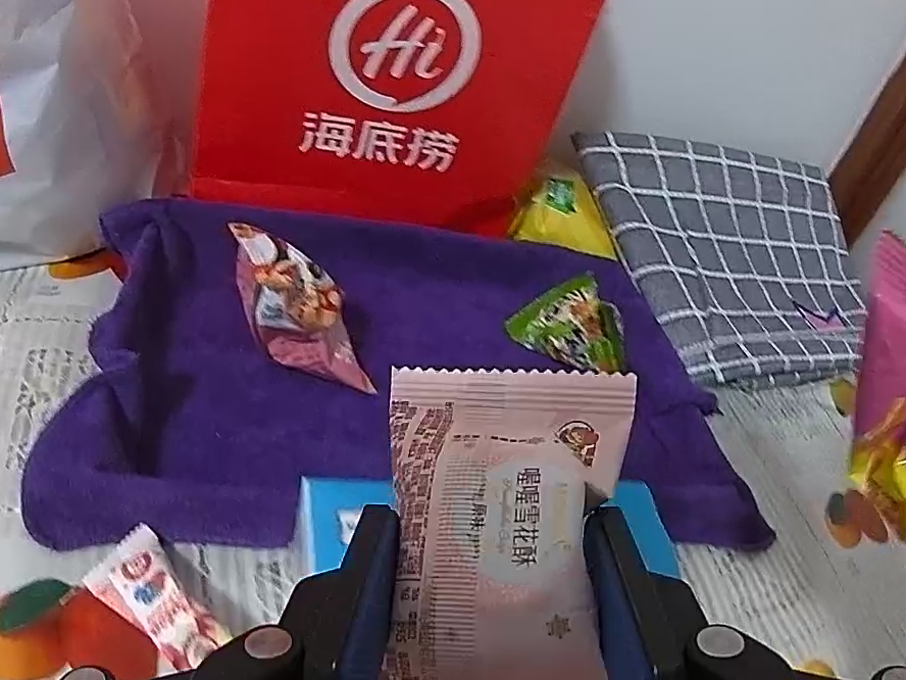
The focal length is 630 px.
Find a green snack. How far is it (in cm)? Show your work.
Location: (569, 324)
Opposite edges: (511, 339), (621, 322)
Apparent size = √((621 - 511)² + (339 - 322)²) = 111 px
Physical size ≈ 7.2 cm
Depth = focal length · physical size / apparent size = 630 · 7.2 / 111 = 40.9 cm
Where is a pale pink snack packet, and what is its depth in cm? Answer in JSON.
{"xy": [503, 533], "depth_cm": 10.5}
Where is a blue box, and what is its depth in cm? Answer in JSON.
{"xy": [330, 523], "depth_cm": 21.4}
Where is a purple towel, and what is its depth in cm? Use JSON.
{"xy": [177, 390], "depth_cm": 29.0}
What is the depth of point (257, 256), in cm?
28.3
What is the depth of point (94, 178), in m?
0.293
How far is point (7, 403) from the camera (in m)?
0.245
